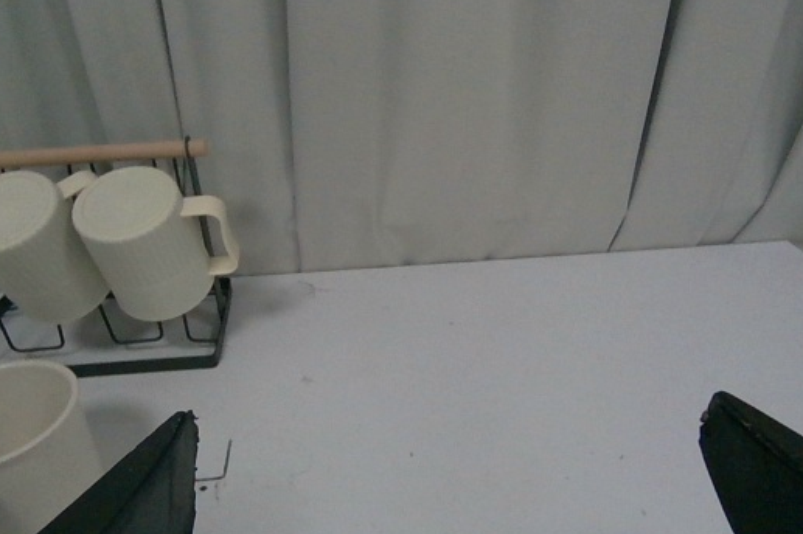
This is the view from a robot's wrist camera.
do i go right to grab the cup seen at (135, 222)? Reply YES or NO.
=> NO
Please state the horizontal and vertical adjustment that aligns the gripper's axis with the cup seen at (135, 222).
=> 17.3 centimeters to the left, then 11.2 centimeters down
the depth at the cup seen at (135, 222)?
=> 42.6 centimeters
